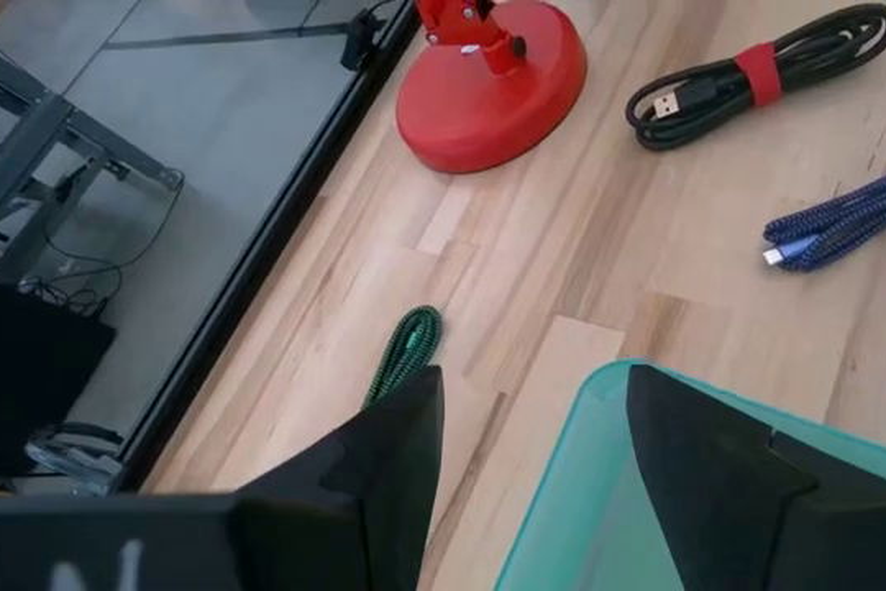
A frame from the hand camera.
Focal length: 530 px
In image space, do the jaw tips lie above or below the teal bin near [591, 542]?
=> above
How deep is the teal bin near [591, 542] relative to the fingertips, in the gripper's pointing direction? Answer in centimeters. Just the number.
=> 8.9
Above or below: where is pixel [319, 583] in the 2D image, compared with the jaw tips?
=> below
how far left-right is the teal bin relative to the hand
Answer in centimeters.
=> right: 3.4
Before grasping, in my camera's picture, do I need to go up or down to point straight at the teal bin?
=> down
